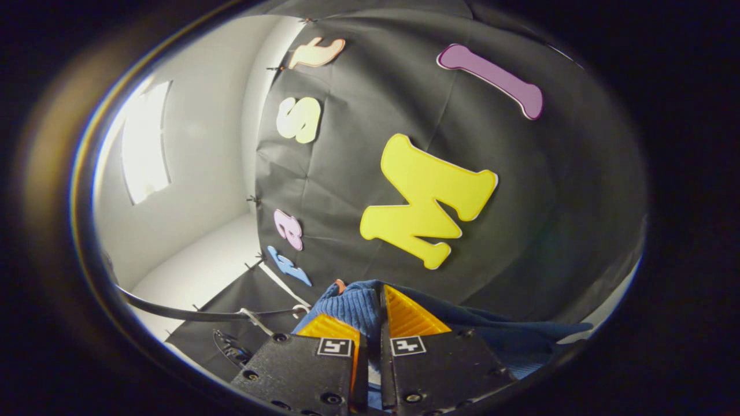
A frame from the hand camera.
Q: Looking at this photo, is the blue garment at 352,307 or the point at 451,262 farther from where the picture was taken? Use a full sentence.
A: Comparing the blue garment at 352,307 with the point at 451,262, the object at greater depth is the point at 451,262.
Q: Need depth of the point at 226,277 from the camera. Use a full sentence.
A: In camera coordinates, the point at 226,277 has a depth of 1.410m.
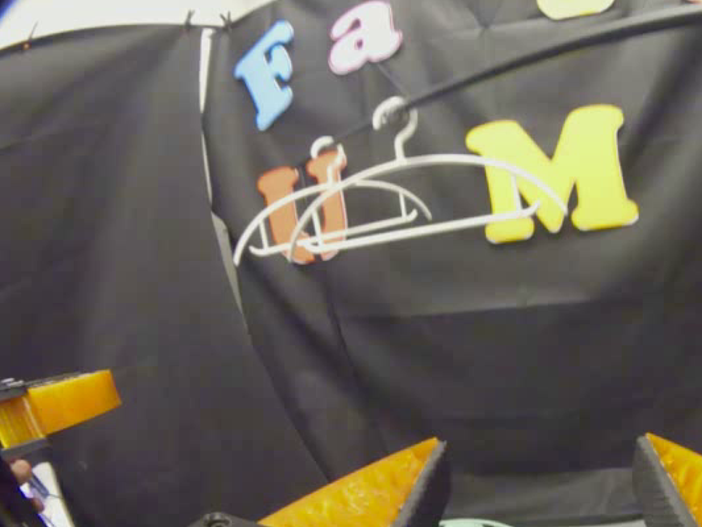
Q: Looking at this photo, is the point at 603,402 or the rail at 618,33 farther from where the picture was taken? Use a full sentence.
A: Comparing the point at 603,402 with the rail at 618,33, the object at greater depth is the point at 603,402.
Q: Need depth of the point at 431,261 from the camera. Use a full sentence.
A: In camera coordinates, the point at 431,261 has a depth of 1.032m.
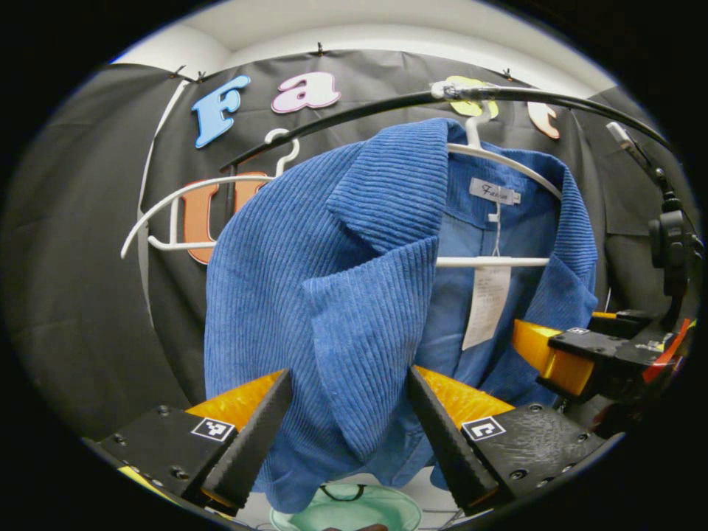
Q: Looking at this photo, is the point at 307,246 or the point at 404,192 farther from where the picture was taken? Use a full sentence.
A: Comparing the point at 307,246 with the point at 404,192, the object at greater depth is the point at 307,246.
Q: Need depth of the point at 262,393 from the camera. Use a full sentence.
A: In camera coordinates, the point at 262,393 has a depth of 0.100m.
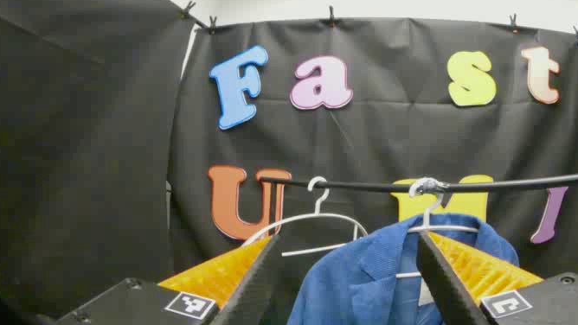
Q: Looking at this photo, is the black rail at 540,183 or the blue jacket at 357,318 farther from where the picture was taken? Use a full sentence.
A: Comparing the black rail at 540,183 with the blue jacket at 357,318, the object at greater depth is the blue jacket.
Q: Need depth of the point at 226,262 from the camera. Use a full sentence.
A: In camera coordinates, the point at 226,262 has a depth of 0.125m.
